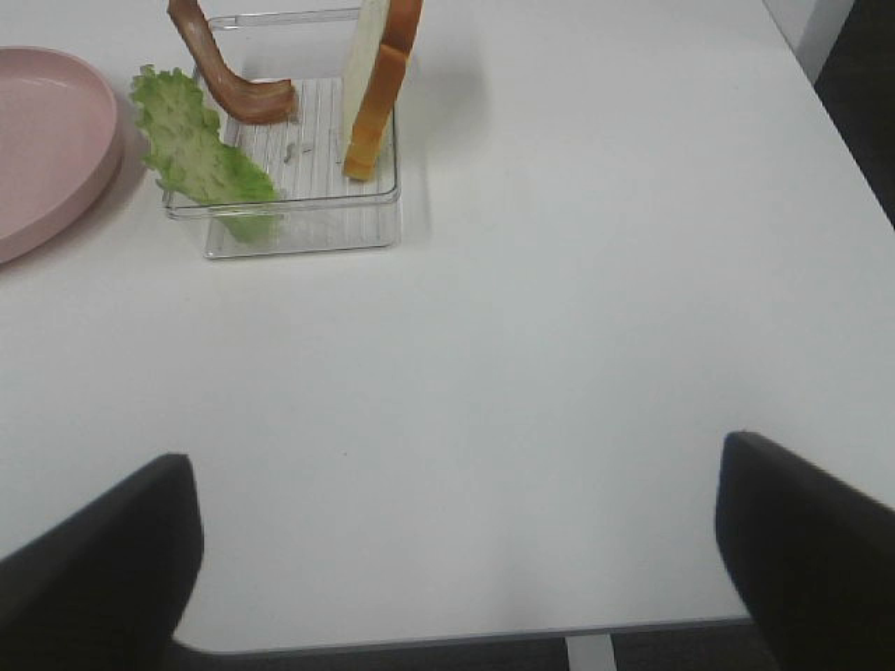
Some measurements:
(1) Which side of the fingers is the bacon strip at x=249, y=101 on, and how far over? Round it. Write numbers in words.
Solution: thirteen centimetres left
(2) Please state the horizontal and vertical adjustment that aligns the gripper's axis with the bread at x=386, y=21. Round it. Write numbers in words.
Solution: three centimetres left and eight centimetres up
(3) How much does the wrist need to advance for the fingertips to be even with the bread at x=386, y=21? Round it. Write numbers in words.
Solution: thirty centimetres
